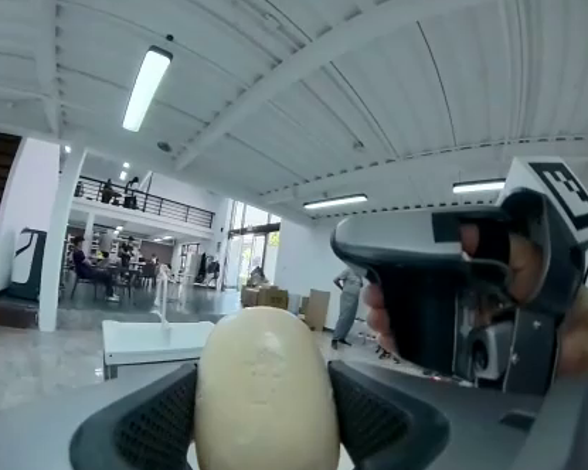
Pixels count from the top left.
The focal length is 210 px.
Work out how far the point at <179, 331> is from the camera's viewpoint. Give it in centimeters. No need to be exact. about 96 cm
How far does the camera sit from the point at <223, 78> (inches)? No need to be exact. about 67 in
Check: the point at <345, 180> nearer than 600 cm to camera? yes
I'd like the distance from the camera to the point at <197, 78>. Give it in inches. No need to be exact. about 65 in
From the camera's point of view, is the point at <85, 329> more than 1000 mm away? yes
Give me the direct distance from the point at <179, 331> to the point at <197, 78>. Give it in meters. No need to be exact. about 2.13 m
